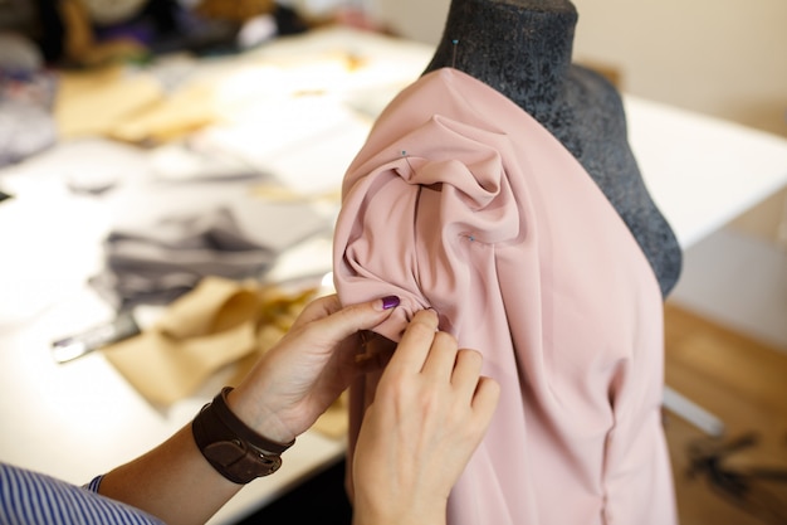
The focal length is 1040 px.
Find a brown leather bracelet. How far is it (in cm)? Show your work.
Location: (234, 443)
Edges: (198, 413), (270, 474)
Apparent span = √((270 − 198)² + (474 − 413)²) = 94 px
Physical span ≈ 6.1 cm
Distance = focal length × physical span ÷ apparent span = 1040 × 6.1 ÷ 94 = 67.5 cm
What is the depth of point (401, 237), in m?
0.655
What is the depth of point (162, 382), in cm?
84.4
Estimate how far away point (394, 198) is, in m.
0.667
